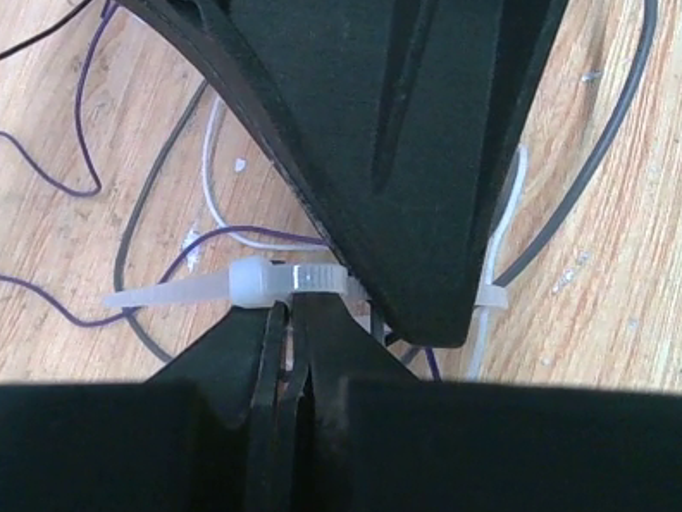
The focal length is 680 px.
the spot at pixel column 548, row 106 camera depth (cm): 20.0
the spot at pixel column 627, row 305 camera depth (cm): 17.7
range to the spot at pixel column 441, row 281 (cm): 13.1
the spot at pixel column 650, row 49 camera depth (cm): 19.1
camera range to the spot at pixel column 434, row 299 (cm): 13.1
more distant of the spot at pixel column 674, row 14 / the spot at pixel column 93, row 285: spot at pixel column 93, row 285
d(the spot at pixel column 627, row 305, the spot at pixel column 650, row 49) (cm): 7.3
